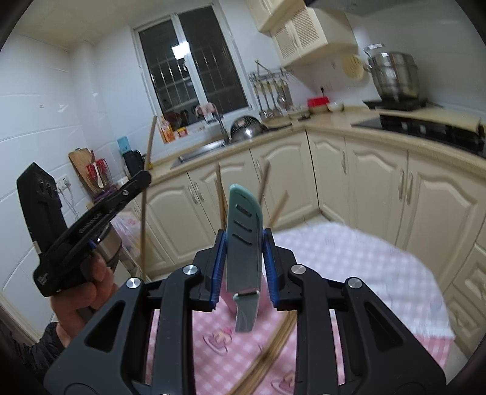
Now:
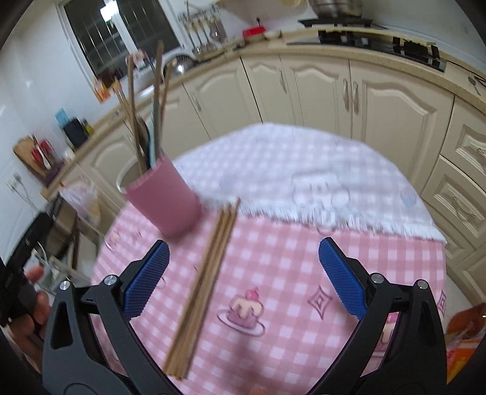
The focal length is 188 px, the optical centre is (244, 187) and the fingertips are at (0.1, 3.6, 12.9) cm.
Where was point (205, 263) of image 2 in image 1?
[270, 345]
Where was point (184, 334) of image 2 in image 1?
[238, 393]
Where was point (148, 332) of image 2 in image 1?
[200, 384]
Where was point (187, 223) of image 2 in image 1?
[256, 309]
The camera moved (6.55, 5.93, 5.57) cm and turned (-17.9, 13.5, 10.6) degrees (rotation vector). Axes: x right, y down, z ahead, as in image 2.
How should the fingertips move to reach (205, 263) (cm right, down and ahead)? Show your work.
Match in image 1: (270, 345)
Lens distortion: too large to triangulate
Depth by eye ≈ 21.2 cm
Right of the camera ≈ -4.8 cm
Down from the camera ≈ 9.3 cm
Offset = (right, down, depth) − fingertips = (-4.8, 9.3, 21.2) − (0.1, 3.6, 12.9) = (-4.9, 5.7, 8.3) cm
If I closed now, would that point be between the fingertips? no
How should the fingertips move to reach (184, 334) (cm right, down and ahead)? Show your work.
Match in image 1: (238, 393)
Lens distortion: too large to triangulate
Depth by eye ≈ 15.4 cm
Right of the camera ≈ -6.8 cm
Down from the camera ≈ 16.6 cm
Offset = (right, down, depth) − fingertips = (-6.8, 16.6, 15.4) − (0.1, 3.6, 12.9) = (-6.9, 13.0, 2.5) cm
If I closed now, would that point be between the fingertips? no
